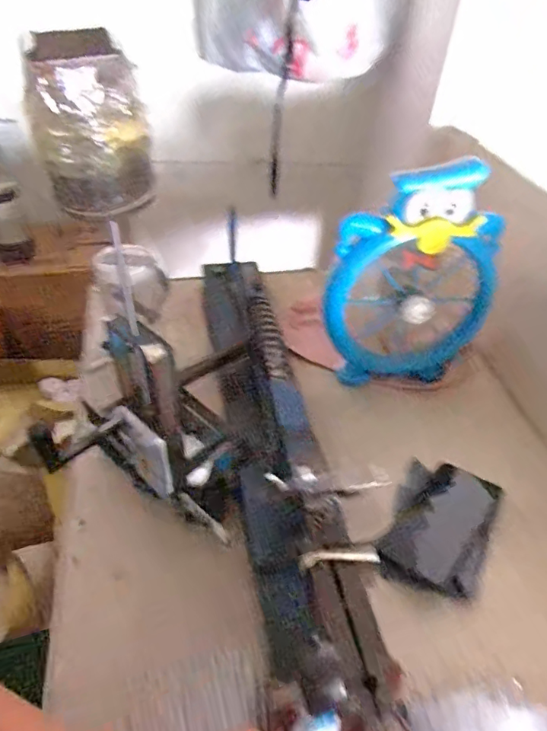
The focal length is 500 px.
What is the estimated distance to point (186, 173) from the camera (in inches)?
48.66

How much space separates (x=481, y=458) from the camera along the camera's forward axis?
0.670 m

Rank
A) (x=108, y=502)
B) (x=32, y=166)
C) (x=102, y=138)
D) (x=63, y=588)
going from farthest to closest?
(x=32, y=166), (x=108, y=502), (x=63, y=588), (x=102, y=138)

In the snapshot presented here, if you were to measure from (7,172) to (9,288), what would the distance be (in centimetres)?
25.4

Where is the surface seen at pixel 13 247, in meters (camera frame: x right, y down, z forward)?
(-0.562, -0.254, 1.088)

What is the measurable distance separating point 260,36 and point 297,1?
8.11 inches

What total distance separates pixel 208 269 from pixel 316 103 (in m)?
0.455

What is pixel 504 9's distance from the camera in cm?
85.6

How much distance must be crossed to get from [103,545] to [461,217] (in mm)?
561

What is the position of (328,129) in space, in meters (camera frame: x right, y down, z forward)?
(0.129, -0.550, 1.171)

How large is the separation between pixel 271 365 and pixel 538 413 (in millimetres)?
360

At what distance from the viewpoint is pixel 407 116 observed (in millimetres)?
1219

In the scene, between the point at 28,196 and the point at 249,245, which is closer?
the point at 28,196

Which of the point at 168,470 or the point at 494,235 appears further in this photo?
the point at 494,235

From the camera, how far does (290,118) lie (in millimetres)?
1076

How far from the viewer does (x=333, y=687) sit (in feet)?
1.058

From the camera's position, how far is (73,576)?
1.783 feet

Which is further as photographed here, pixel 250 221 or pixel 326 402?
pixel 250 221

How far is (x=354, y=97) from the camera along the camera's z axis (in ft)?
3.593

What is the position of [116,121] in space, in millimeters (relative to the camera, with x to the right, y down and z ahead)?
(-81, -126, 259)

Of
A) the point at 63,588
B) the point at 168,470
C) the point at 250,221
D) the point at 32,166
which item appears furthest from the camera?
the point at 250,221

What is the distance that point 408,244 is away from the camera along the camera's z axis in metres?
0.624

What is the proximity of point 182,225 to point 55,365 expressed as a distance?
1.678 feet
